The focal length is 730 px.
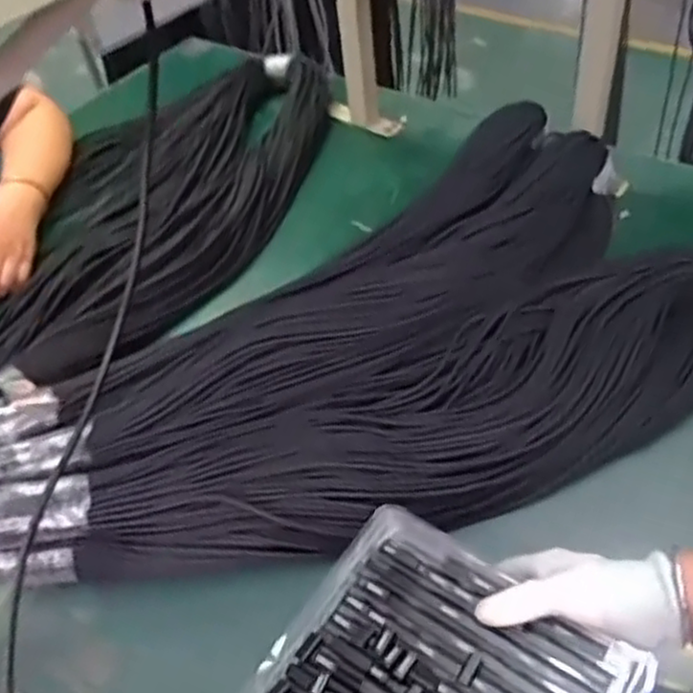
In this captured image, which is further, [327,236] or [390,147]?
[390,147]

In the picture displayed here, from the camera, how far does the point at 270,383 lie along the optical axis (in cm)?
65.4

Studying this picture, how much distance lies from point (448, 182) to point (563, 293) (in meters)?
0.178

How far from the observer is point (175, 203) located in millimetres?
932

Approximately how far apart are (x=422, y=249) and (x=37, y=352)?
39.5 cm

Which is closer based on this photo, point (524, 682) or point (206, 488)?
point (524, 682)

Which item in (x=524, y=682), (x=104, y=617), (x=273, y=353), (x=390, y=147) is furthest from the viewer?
(x=390, y=147)

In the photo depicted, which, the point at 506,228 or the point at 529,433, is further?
the point at 506,228

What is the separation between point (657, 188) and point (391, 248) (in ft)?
1.278

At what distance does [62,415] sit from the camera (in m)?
0.654

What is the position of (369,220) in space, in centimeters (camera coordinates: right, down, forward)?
(3.0, -15.6, 92.2)

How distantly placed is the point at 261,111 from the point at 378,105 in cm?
17.7

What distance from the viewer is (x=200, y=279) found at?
84.5cm

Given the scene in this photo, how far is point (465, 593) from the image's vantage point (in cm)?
49.0

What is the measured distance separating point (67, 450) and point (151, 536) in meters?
0.110

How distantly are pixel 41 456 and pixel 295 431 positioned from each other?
215 mm

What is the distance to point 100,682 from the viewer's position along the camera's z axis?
0.546 meters

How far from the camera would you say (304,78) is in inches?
43.52

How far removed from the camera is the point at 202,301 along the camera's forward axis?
2.683 ft

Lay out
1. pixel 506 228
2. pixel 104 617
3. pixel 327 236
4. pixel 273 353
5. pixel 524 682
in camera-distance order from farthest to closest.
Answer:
pixel 327 236 > pixel 506 228 > pixel 273 353 > pixel 104 617 > pixel 524 682

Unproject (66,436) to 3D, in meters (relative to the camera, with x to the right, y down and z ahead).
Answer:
(-0.238, 0.078, 0.629)

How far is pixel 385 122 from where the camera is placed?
104.6 centimetres

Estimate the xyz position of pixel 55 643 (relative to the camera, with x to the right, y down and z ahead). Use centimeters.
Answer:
(-24.2, 24.8, 60.7)
